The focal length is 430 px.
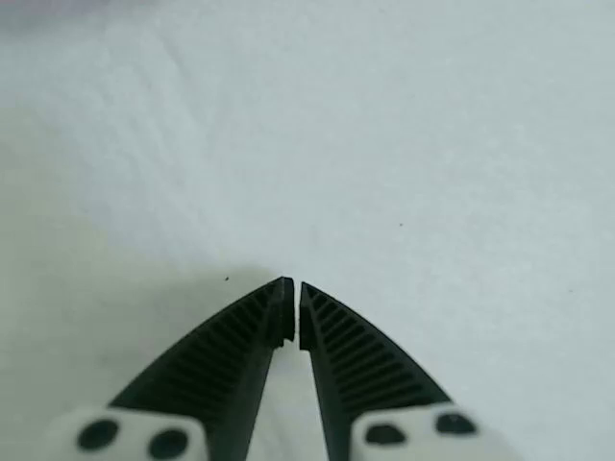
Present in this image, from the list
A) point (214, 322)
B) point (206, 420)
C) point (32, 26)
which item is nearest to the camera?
point (206, 420)

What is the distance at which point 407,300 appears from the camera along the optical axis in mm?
140

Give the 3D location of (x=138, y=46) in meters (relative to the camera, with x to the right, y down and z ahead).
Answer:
(-0.054, -0.056, 0.133)

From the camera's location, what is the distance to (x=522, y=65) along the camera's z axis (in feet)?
0.458

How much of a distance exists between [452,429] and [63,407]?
0.120 m

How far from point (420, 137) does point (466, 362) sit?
0.075m

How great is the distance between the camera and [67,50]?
13.1cm

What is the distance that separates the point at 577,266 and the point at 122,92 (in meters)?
0.155

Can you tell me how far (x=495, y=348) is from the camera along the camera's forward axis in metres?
0.142

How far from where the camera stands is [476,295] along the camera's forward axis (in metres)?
0.141

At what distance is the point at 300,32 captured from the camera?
13.5 cm

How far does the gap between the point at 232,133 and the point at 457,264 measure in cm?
8.3

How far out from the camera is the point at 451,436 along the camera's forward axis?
0.073 metres

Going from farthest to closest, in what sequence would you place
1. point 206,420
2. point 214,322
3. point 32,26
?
point 32,26
point 214,322
point 206,420

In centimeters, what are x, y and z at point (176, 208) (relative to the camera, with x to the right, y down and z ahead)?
(-4.4, -0.7, 13.5)

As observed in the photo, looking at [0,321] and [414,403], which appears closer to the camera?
[414,403]

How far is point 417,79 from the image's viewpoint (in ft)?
0.452

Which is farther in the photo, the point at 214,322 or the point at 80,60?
the point at 80,60

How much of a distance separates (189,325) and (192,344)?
0.039 metres

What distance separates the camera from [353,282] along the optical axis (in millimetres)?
139

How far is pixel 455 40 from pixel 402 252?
6.9 centimetres

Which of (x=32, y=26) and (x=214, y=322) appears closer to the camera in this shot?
(x=214, y=322)

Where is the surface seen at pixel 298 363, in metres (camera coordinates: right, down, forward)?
(-0.006, 0.042, 0.138)
